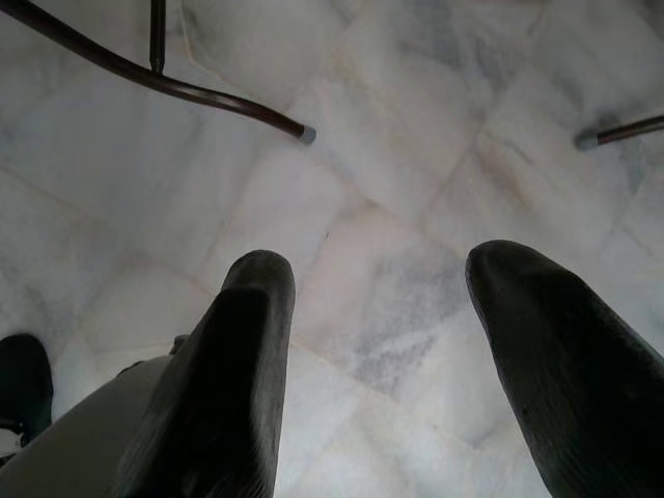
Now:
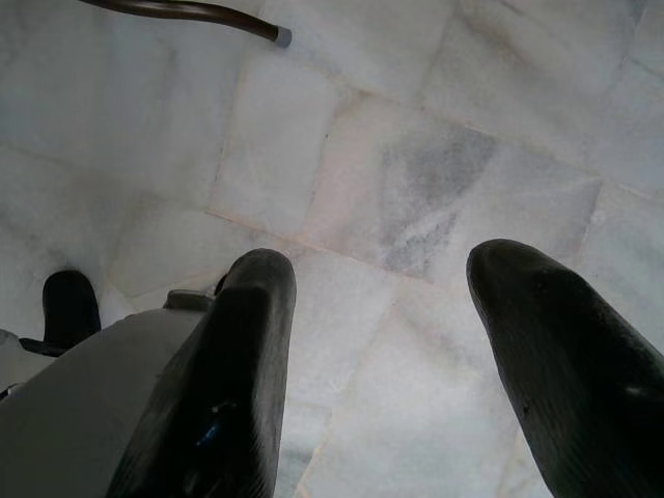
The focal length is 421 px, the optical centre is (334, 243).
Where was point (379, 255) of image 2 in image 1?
[351, 363]
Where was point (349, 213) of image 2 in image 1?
[331, 314]
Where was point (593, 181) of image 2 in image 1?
hidden
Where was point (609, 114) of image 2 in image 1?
[595, 273]
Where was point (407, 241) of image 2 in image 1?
[382, 354]
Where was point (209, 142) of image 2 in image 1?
[212, 217]
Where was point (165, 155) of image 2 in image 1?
[167, 219]
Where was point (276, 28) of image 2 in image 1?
[302, 127]
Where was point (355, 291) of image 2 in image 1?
[320, 393]
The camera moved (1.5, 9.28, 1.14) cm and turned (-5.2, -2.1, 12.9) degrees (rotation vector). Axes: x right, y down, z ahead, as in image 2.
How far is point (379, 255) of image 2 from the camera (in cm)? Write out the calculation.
In image 1: (351, 363)
Lens distortion: small
Corrected for the turn = (351, 363) rotated by (5.2, 2.1, -12.9) degrees = (388, 315)
Shift in y = 315 − 255 = 60 px
Pixels from centre = 315 − 243 = 72 px
Depth = (focal length × move down − pixels from centre × move ahead) ÷ shift = (421 × 9.28 − 72 × 1.14) ÷ 60 = (3906.88 − 82.08) ÷ 60 = 3824.8 ÷ 60 = 63.7 cm
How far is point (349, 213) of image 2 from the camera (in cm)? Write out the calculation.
In image 1: (331, 314)
Lens distortion: small
Corrected for the turn = (331, 314) rotated by (5.2, 2.1, -12.9) degrees = (358, 273)
Shift in y = 273 − 213 = 60 px
Pixels from centre = 273 − 243 = 30 px
Depth = (focal length × move down − pixels from centre × move ahead) ÷ shift = (421 × 9.28 − 30 × 1.14) ÷ 60 = (3906.88 − 34.2) ÷ 60 = 3872.68 ÷ 60 = 64.5 cm
